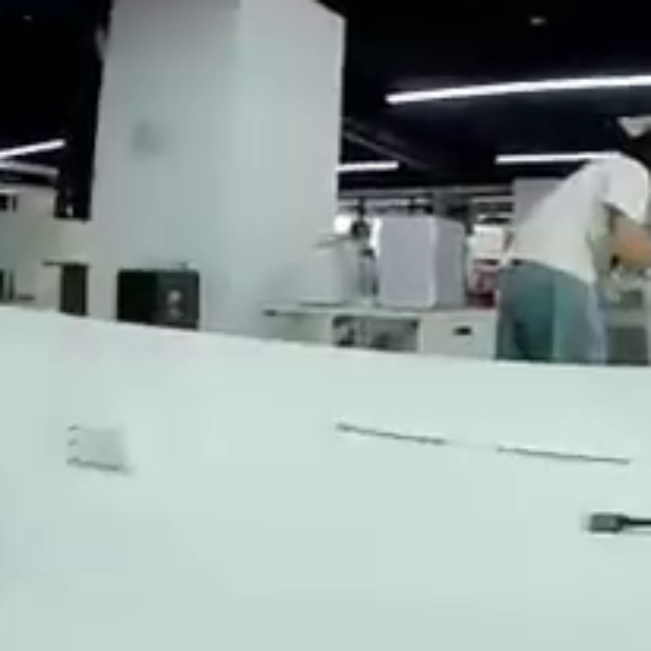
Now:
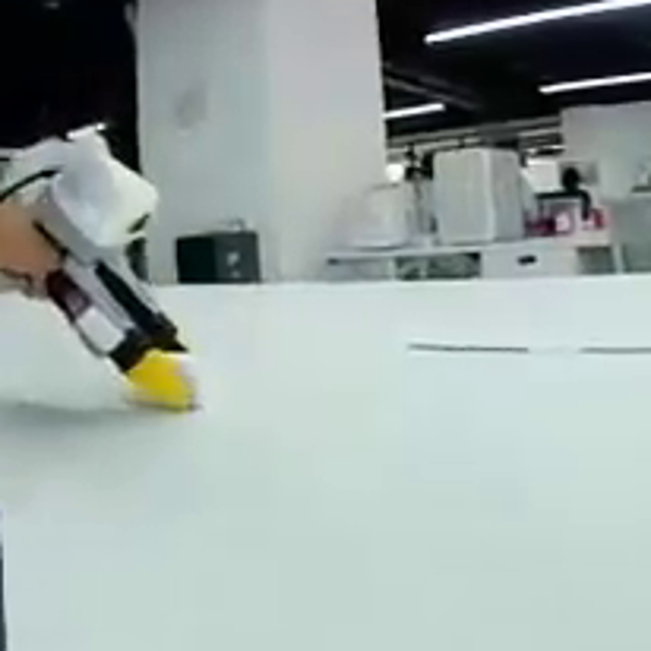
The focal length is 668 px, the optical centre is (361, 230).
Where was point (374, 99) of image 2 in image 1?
[330, 151]
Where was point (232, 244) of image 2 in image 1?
[174, 283]
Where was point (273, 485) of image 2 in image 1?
[198, 560]
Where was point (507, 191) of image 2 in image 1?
[450, 260]
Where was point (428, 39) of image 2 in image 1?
[389, 99]
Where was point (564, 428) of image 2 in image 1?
[471, 530]
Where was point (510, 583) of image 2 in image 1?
out of view
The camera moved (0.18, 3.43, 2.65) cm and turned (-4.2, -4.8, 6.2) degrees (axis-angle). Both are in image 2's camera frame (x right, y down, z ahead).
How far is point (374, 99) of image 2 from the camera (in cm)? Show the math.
Match in image 1: (330, 151)
Lens distortion: small
Without the rotation = (330, 151) rotated by (4.2, 4.8, -6.2) degrees = (375, 102)
Parallax in y = 102 - 99 = 3 px, too small to triangulate
Depth: about 405.5 cm
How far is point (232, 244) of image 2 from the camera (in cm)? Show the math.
Match in image 1: (174, 283)
Lens distortion: too large to triangulate
Depth: about 323.3 cm
